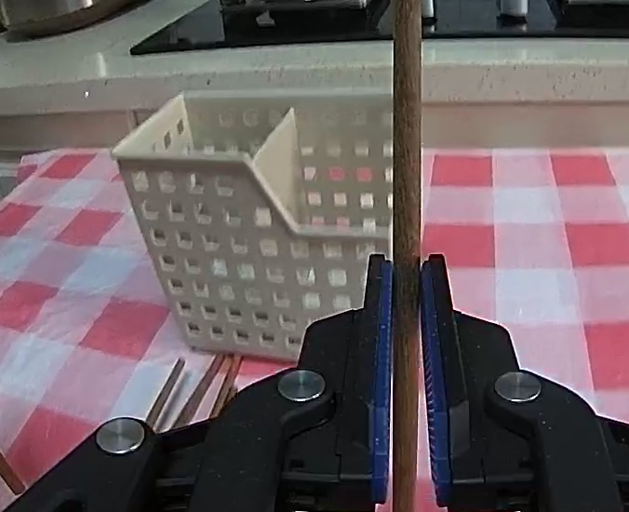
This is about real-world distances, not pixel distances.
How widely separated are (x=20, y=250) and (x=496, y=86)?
0.469 meters

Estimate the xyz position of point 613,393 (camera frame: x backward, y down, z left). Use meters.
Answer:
(-0.288, 0.085, -0.163)

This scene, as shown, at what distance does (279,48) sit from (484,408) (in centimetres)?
55.4

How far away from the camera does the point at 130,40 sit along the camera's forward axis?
0.711m

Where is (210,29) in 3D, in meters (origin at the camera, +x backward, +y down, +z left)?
(-0.668, -0.274, 0.135)

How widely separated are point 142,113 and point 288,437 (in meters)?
0.604

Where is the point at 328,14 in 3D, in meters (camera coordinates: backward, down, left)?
(-0.668, -0.297, -0.014)

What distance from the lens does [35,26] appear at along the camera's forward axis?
0.807 meters

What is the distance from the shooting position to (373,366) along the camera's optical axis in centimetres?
8.7

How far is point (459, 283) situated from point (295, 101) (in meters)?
0.168

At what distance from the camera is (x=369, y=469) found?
0.069 meters

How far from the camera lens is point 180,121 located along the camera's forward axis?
34.3 cm

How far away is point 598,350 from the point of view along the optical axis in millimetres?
317

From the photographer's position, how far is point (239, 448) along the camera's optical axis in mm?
70

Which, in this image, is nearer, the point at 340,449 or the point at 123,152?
the point at 340,449

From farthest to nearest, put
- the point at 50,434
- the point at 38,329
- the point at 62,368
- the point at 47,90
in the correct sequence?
the point at 47,90, the point at 38,329, the point at 62,368, the point at 50,434

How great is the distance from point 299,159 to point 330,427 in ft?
0.915

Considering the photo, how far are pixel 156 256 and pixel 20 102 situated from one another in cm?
45.3

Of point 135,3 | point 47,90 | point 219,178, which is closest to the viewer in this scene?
point 219,178

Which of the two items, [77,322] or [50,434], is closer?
[50,434]

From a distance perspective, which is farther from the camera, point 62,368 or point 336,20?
point 336,20

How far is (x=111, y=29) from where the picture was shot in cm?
78.3

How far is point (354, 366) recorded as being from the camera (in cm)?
8.8
